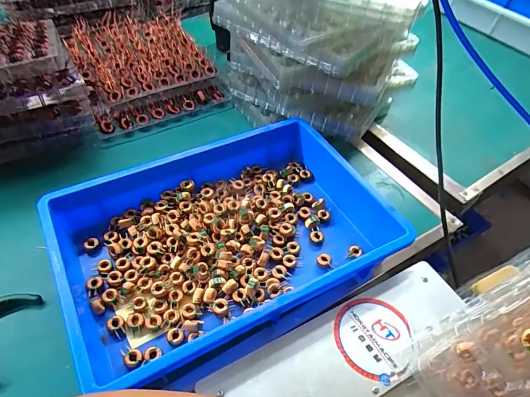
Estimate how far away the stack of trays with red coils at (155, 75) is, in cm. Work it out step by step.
Opposite edges: (92, 109), (216, 68)
True size ≈ 29.1 cm
Size in pixels = √((216 - 92)² + (109 - 68)²) = 131 px
Focal length ≈ 350 px
Depth = focal length × true size / size in pixels = 350 × 29.1 / 131 = 77.7 cm
